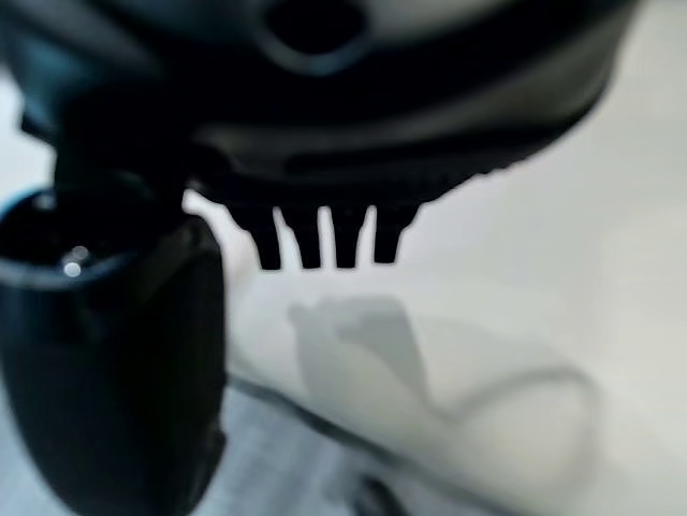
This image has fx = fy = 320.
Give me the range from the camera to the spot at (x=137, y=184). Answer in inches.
2.6 inches
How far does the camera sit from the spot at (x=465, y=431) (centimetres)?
19.4 centimetres
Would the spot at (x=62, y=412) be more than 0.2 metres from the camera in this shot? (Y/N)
N
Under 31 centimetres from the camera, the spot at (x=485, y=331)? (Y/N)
Y
